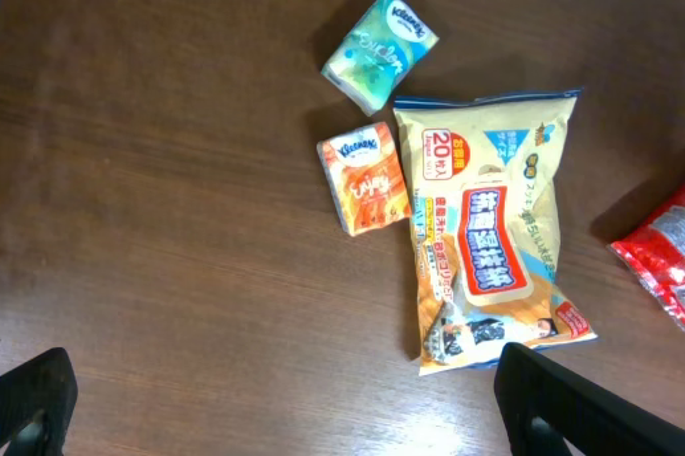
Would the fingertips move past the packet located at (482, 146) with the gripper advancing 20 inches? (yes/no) Yes.
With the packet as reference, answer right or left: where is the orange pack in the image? Left.
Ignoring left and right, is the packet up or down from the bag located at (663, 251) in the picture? Up.
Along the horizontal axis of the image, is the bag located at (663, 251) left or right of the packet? Right.
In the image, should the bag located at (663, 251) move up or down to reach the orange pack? Up.
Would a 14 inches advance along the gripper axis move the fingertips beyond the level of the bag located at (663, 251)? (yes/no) Yes.
